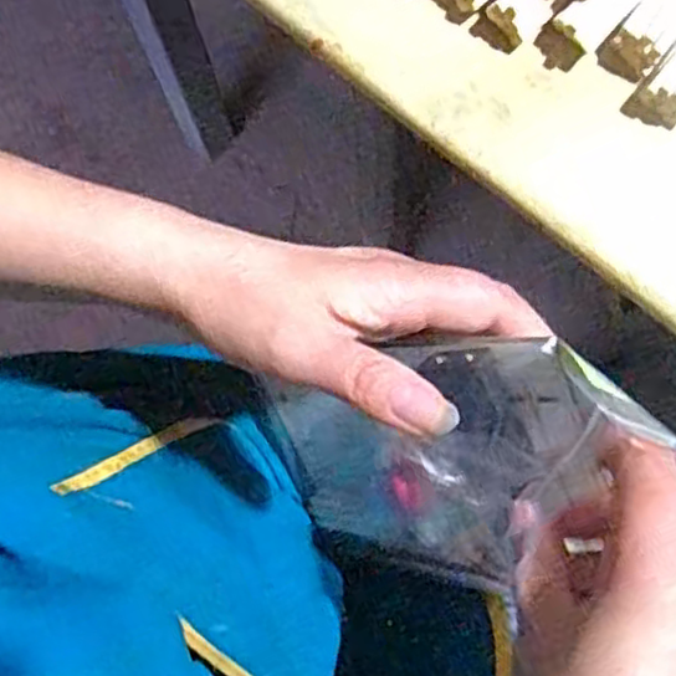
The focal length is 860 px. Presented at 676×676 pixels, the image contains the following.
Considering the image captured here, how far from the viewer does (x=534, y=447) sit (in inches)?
13.14

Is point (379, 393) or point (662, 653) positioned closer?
point (662, 653)

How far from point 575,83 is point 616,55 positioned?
19 mm

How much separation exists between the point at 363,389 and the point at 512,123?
0.131m

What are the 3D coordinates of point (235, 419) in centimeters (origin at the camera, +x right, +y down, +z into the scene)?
(-5.1, 4.1, 43.8)

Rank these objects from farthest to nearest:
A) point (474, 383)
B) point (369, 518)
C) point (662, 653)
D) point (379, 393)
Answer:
point (369, 518) → point (474, 383) → point (379, 393) → point (662, 653)

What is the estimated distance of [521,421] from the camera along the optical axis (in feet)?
1.095

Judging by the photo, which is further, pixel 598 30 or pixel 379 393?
pixel 598 30

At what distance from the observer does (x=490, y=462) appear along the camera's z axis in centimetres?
34.2

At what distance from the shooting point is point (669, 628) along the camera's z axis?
24.4 cm

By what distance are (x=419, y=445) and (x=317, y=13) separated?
0.184 meters

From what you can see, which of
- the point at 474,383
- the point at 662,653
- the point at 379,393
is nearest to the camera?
the point at 662,653

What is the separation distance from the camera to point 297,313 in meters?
0.309

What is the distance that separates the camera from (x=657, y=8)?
13.38 inches

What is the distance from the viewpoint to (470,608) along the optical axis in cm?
41.5

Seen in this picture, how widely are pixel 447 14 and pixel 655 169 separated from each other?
108 mm

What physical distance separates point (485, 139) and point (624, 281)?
8.0 cm

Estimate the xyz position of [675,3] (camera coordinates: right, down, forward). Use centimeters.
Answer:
(13.7, -13.6, 34.0)

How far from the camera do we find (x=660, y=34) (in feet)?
1.119

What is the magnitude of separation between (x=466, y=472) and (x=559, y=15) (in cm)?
18.9

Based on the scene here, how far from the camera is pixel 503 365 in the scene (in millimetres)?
329

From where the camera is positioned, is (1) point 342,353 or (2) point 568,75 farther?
(2) point 568,75

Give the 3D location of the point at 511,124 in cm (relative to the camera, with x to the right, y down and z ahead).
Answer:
(7.1, -8.7, 34.6)
